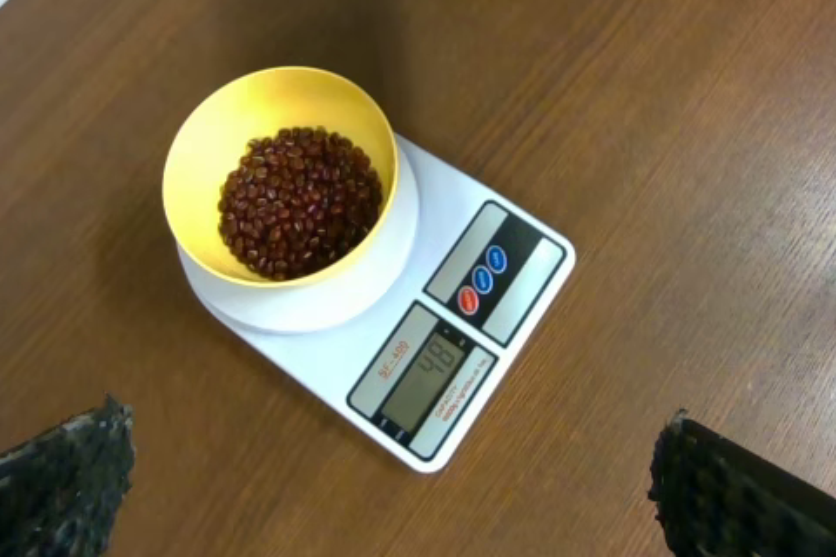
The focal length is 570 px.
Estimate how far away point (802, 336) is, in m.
0.311
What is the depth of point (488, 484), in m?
0.303
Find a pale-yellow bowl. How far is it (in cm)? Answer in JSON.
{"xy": [279, 98], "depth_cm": 31.5}
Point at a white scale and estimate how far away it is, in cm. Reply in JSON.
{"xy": [397, 338], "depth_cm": 31.2}
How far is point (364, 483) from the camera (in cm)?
30.9
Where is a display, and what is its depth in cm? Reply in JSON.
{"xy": [418, 390], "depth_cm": 30.5}
